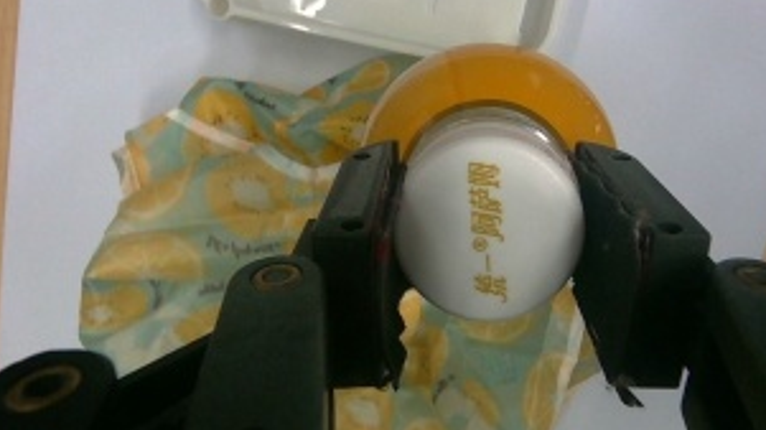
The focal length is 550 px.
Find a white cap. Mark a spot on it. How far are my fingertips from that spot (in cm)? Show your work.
Where the fingertips would meet: at (482, 207), depth ≈ 11.4 cm
White cap: at (489, 230), depth ≈ 9.1 cm
Ahead = object depth - fingertip depth = 9.1 - 11.4 = -2.3 cm
Right of the fingertips ≈ -0.1 cm
Down from the fingertips ≈ 0.2 cm
Straight-line distance = √(ahead² + right² + down²) = √((-2.3)² + (-0.1)² + 0.2²) = 2.3 cm
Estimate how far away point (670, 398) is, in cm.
35.2
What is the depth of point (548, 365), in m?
0.303
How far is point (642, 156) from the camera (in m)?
0.333
